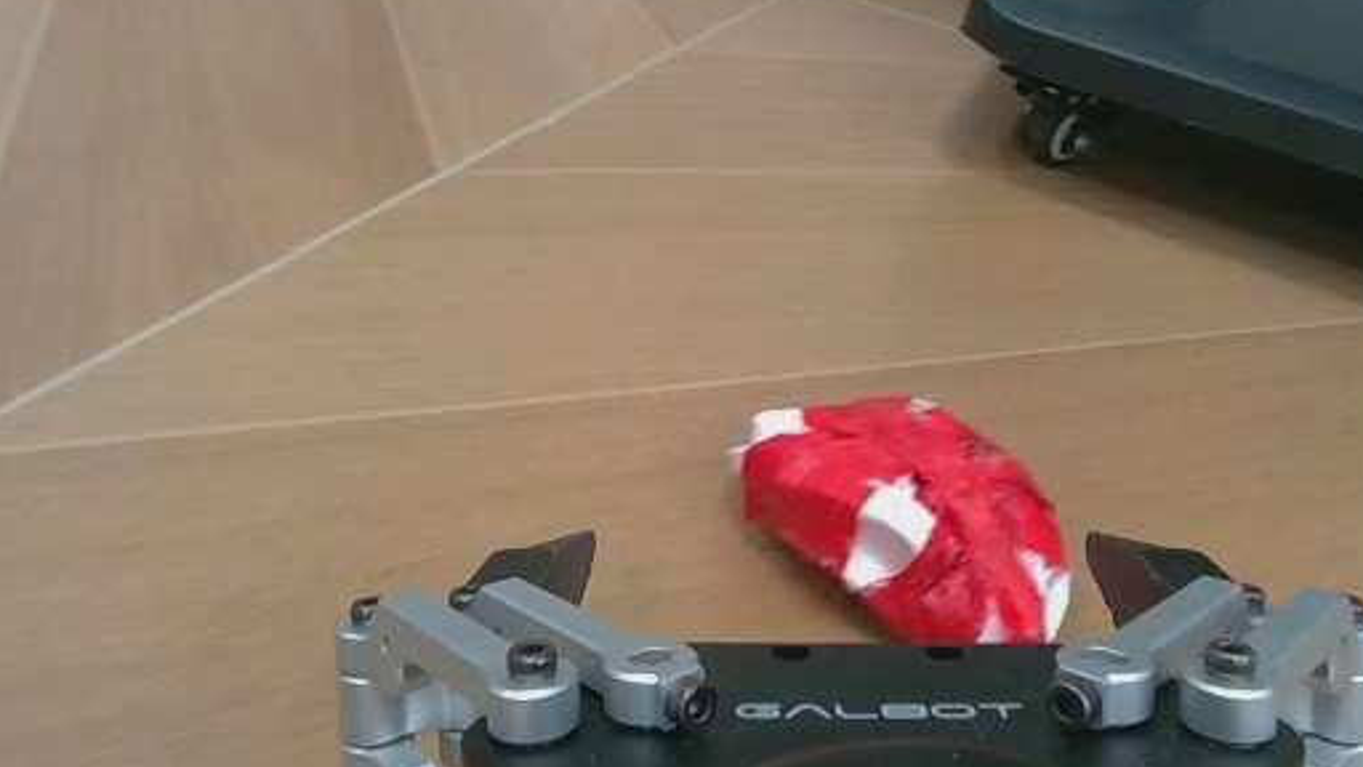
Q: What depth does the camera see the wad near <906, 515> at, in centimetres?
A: About 24.0 centimeters
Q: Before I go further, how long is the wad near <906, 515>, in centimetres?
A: About 8.9 centimeters
